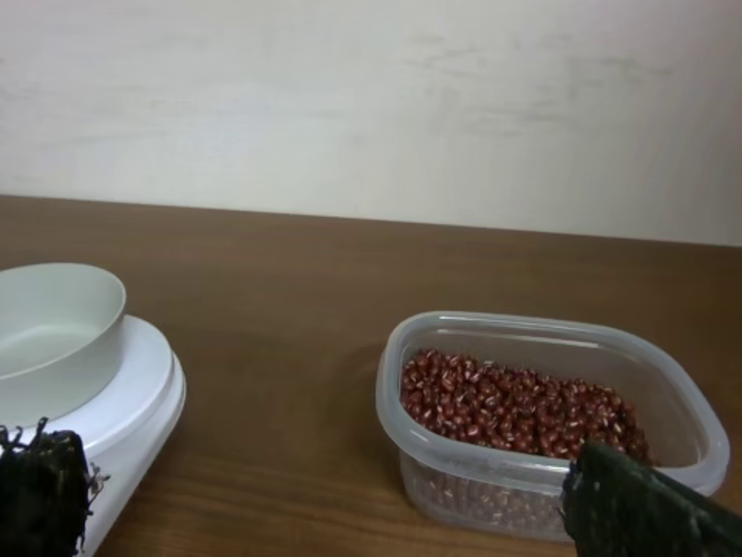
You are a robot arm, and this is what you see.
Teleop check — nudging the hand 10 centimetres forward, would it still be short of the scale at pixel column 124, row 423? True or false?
True.
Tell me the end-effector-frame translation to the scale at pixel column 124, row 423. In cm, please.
Left: 11.8 centimetres, down: 11.9 centimetres, forward: 14.7 centimetres.
